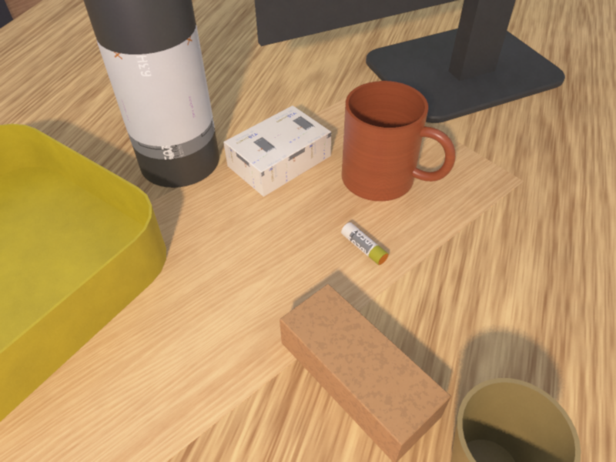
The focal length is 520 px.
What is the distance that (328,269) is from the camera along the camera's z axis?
48.2 cm

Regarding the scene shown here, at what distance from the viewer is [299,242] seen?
503 mm

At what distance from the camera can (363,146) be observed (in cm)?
49.3

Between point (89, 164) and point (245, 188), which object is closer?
point (89, 164)

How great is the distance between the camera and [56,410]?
0.40 m

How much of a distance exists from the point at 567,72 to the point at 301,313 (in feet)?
1.73

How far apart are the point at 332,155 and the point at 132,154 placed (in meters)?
0.23

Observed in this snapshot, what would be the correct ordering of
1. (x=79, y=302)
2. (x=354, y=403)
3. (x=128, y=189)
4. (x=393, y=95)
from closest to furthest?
1. (x=354, y=403)
2. (x=79, y=302)
3. (x=128, y=189)
4. (x=393, y=95)

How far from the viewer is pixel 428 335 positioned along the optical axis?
43.7 centimetres

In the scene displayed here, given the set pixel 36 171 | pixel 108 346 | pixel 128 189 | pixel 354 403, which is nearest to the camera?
pixel 354 403

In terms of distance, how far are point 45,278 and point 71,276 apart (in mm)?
23

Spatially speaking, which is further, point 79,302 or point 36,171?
point 36,171

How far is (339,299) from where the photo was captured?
1.356 feet

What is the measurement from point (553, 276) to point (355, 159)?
0.696 feet

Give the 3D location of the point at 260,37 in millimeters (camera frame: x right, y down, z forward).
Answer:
(-49, -199, 536)

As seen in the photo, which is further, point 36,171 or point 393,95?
point 36,171

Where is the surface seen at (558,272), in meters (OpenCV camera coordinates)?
(0.229, 0.038, 0.478)

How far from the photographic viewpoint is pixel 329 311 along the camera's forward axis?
1.334 feet

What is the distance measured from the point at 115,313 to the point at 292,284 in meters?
0.15

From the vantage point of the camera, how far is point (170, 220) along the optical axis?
20.62 inches

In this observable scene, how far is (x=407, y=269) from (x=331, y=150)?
18.0 centimetres

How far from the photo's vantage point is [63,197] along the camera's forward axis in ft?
1.78

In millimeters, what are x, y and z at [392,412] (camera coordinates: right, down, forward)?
(57, 123, 354)
